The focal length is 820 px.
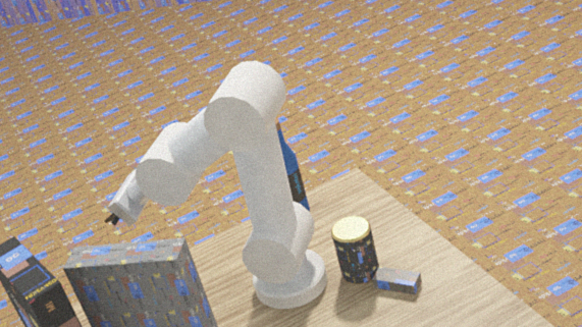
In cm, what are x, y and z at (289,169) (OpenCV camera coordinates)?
(-0.2, 1.3, 170.9)

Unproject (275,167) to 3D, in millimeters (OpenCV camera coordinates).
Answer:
(-27, 7, 1416)

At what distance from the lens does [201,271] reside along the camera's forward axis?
1696 millimetres

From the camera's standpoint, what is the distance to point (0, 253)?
133.1 centimetres

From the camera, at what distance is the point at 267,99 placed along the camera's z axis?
1342 mm

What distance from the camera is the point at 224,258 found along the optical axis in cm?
171.6

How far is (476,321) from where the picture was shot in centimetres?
141.6

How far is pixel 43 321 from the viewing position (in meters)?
1.229

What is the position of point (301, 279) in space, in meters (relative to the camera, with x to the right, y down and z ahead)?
(0.019, 0.219, 1.552)

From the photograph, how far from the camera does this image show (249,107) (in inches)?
51.50

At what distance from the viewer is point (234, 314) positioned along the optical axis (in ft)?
5.132

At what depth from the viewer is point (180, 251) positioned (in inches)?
51.90
